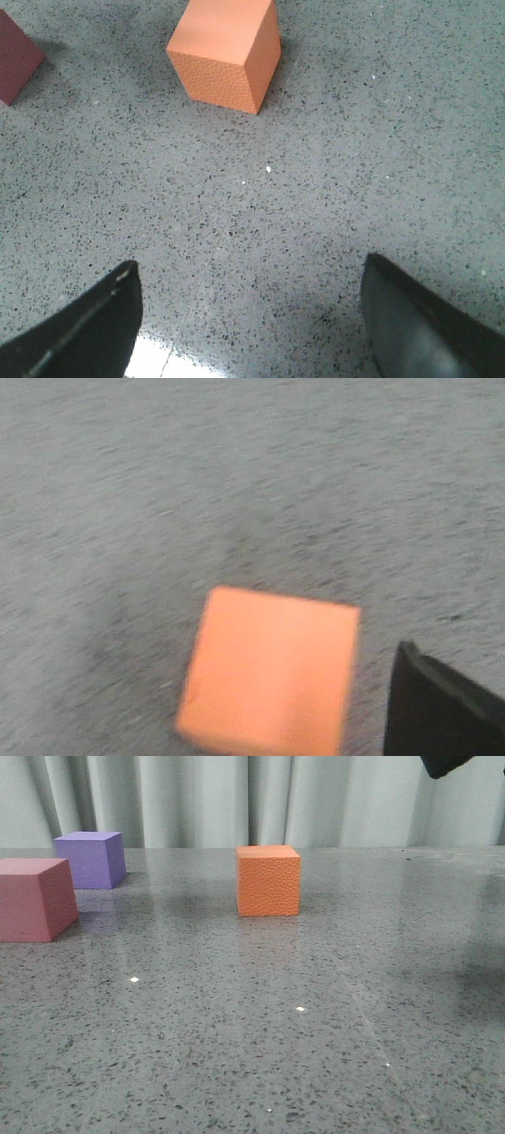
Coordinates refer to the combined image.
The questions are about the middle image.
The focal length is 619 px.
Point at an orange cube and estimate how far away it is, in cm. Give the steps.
Position in the image: (271, 678)
Edges: (189, 668), (349, 693)
Apparent size = sqrt((349 - 189)^2 + (693 - 668)^2) = 162 px
True size: about 6.3 cm
Distance from the camera = focal length * true size / apparent size = 619 * 6.3 / 162 = 24.1 cm
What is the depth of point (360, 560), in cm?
31.8
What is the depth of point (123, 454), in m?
0.39
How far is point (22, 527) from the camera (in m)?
0.38
